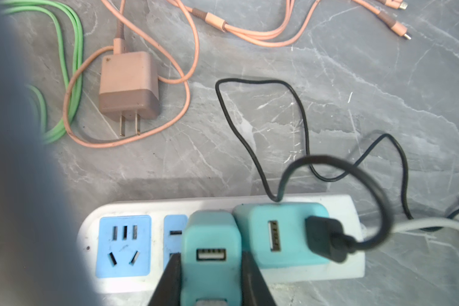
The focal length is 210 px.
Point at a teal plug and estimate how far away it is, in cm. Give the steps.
Pixel: (211, 273)
Endpoints: (180, 271), (240, 271)
Apparent size = 240 - 180 = 60 px
Physical size ~ 2.4 cm
Depth = focal length * physical size / apparent size = 210 * 2.4 / 60 = 8.4 cm
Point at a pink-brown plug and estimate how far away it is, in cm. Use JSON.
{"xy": [127, 85], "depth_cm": 15.9}
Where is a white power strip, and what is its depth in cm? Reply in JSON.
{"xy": [123, 206], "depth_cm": 14.0}
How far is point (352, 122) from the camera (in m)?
0.191
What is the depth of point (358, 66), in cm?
20.5
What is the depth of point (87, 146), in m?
0.168
